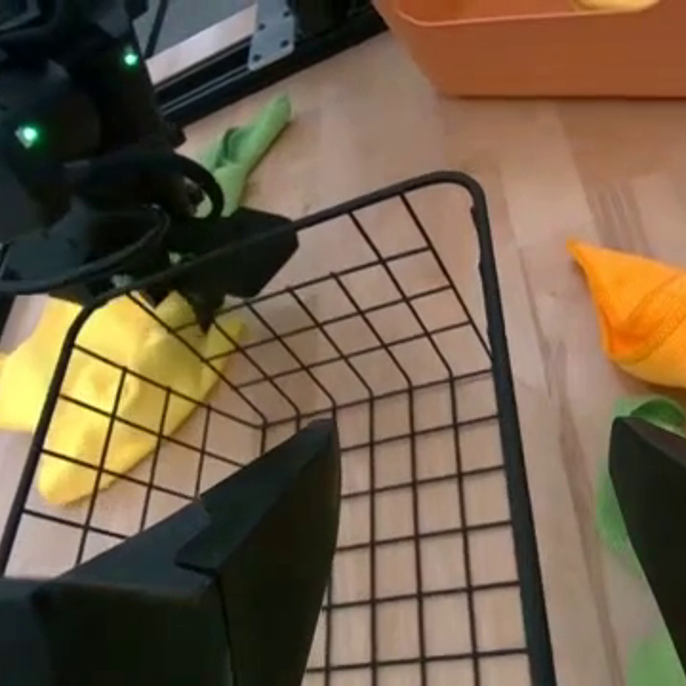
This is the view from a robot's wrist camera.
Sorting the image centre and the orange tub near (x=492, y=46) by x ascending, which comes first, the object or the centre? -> The centre
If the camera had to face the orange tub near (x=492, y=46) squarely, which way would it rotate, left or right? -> Right
